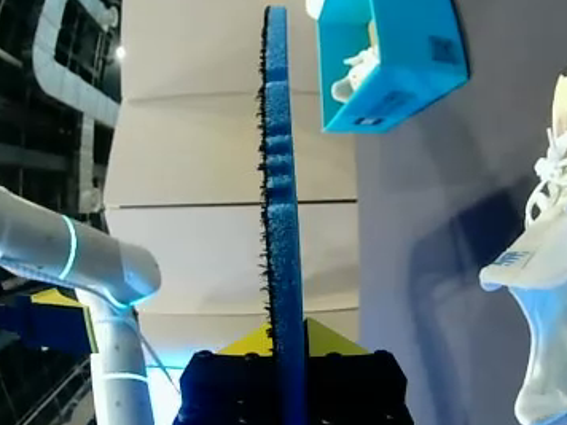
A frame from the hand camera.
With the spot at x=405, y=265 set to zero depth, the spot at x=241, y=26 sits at one hundred seven centimetres.
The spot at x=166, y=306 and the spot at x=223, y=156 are one hundred one centimetres apart.
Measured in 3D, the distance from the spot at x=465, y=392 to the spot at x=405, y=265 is thirty centimetres.
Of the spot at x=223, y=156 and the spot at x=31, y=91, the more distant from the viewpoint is the spot at x=31, y=91.
